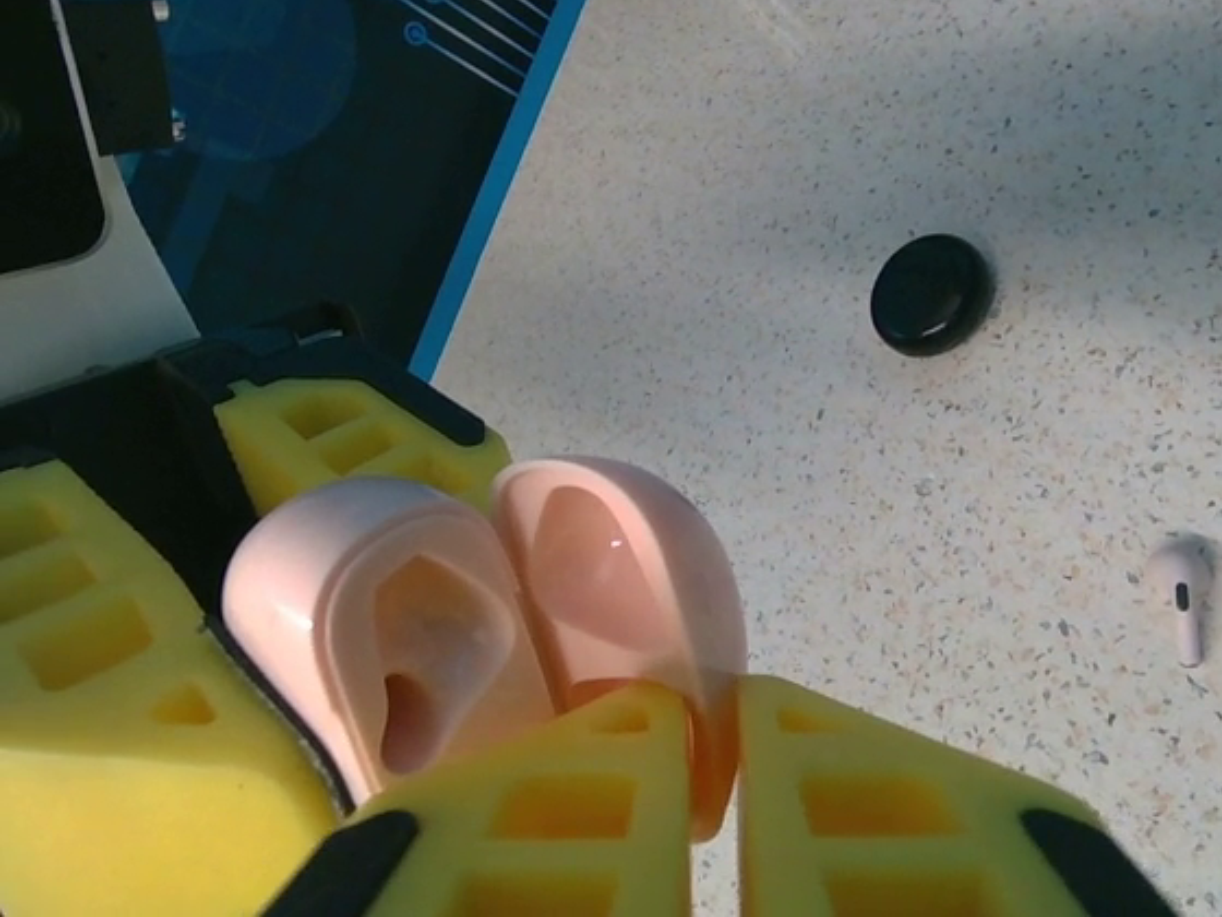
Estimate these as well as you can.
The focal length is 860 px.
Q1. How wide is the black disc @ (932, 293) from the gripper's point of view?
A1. Approximately 4.8 cm

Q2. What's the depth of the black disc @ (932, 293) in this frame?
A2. Approximately 32.4 cm

